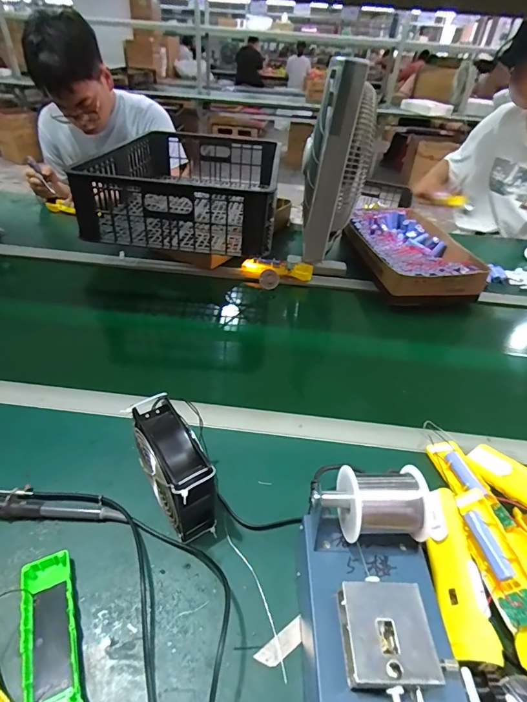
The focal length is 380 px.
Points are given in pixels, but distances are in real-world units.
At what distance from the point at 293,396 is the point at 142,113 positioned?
37.46 inches

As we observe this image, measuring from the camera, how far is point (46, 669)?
333 mm

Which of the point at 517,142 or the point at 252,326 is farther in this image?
the point at 517,142

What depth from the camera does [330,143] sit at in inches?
28.27

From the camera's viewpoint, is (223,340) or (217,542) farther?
(223,340)

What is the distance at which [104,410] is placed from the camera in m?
0.548

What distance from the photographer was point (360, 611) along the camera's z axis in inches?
11.89

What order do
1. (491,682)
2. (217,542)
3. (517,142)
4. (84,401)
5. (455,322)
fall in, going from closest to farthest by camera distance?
(491,682) < (217,542) < (84,401) < (455,322) < (517,142)

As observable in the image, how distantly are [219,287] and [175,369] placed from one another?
24.9 cm

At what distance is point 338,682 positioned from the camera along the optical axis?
0.287 metres

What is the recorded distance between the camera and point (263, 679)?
33.9 cm

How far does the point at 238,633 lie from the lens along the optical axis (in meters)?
0.363

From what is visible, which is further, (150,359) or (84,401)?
(150,359)

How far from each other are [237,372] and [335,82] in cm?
64.2

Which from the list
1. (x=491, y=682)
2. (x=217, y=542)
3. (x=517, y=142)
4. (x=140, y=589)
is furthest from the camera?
(x=517, y=142)

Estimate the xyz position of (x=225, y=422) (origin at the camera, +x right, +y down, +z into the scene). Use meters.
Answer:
(-0.057, 0.106, 0.561)

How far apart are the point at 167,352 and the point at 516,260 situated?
1025 mm

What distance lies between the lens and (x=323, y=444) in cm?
53.5

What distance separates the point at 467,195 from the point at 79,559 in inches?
56.43

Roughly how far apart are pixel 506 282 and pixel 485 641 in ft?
2.663

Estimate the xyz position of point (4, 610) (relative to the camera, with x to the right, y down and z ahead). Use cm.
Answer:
(-24.7, 24.7, 36.3)

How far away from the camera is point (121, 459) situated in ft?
1.603

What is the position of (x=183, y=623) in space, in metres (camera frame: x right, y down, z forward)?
(-0.077, 0.262, 0.366)
